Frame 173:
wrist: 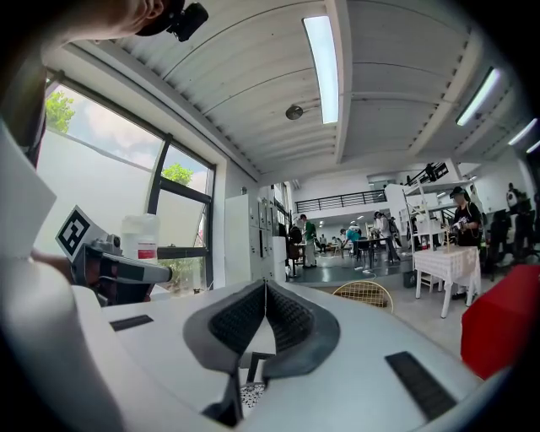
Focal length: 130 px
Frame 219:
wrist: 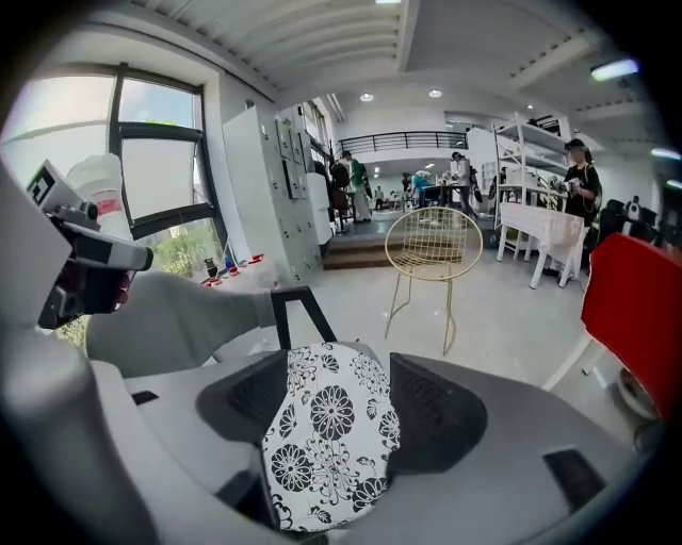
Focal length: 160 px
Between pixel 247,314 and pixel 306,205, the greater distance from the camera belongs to pixel 306,205.
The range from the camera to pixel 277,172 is 1.28 m.
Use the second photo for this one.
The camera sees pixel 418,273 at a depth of 1.67 m.
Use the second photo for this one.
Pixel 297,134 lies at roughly 1.59 m from the camera.
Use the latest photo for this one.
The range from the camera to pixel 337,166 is 2.45 m.
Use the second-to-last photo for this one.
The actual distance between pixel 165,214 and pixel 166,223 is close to 0.10 m.
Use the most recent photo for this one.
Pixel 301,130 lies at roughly 1.67 m from the camera.
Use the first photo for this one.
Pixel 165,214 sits 1.30 m from the camera.
